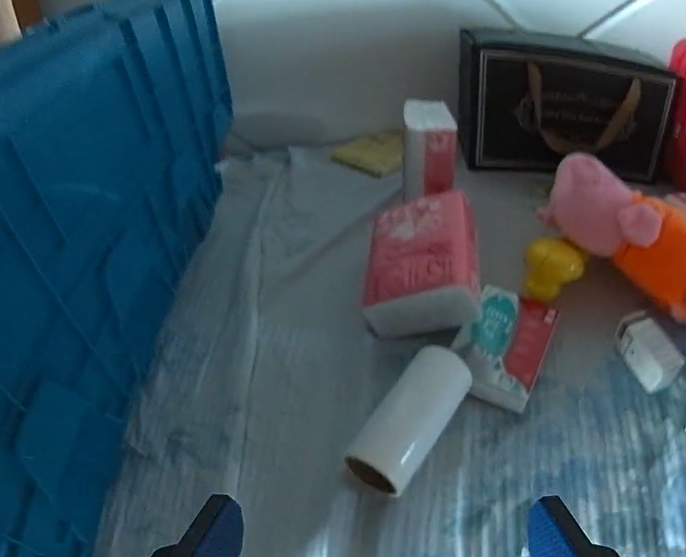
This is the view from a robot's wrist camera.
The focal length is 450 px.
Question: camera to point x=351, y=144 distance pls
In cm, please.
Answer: About 65.7 centimetres.

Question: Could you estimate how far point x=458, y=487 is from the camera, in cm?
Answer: About 27.0 centimetres.

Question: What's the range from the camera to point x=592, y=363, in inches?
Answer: About 13.0 inches.

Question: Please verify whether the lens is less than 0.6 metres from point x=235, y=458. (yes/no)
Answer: Yes.

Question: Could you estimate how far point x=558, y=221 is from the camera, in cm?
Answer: About 38.0 centimetres.

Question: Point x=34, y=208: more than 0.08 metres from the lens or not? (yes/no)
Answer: Yes.

